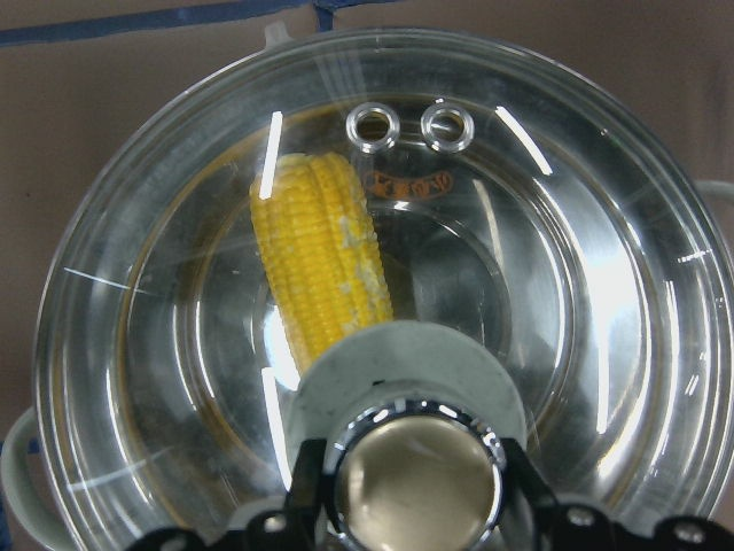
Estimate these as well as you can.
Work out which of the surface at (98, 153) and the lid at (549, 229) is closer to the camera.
the lid at (549, 229)
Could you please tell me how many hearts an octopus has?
Three hearts
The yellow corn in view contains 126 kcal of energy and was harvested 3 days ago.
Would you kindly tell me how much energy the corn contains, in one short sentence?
The corn contains 126 kcal of energy.
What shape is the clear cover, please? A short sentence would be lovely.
The clear cover is round.
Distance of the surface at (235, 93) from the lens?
18 cm
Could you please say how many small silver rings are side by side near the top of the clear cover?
Two rings
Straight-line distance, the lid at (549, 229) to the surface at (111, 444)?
20 cm
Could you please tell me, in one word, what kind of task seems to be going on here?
Cooking
